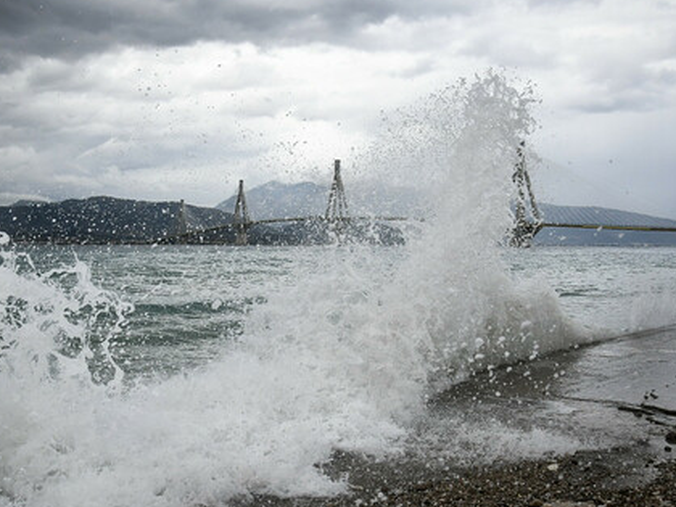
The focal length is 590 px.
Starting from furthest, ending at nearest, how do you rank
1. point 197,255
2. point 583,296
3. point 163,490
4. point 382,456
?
point 197,255 > point 583,296 > point 382,456 > point 163,490

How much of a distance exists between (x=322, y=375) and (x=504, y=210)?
12.8 ft

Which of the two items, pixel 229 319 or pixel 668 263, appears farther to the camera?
pixel 668 263

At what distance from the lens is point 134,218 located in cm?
7255

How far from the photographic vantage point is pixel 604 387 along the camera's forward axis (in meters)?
6.79

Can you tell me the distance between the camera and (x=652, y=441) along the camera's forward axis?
4.85 m

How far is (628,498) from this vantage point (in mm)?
3654

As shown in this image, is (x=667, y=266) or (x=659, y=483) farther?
(x=667, y=266)

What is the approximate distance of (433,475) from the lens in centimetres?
422

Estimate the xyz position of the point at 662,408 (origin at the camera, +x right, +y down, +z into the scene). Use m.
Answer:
(3.04, 1.46, 5.83)

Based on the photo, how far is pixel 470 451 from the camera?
468 cm

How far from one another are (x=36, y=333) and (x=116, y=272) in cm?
2391

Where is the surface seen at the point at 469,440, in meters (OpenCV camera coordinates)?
(1.07, 1.54, 4.95)

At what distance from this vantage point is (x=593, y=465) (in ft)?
14.1

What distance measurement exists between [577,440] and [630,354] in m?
4.42

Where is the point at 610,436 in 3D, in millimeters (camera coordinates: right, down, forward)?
(2197, 1486, 4973)

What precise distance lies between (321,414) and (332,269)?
9.55 ft

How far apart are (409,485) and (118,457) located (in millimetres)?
2086

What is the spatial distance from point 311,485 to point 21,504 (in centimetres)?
187

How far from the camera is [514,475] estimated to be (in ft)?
13.5

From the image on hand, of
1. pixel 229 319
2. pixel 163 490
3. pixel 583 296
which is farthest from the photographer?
pixel 583 296

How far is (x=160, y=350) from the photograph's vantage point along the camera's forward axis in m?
9.08

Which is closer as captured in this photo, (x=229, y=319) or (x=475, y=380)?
(x=475, y=380)
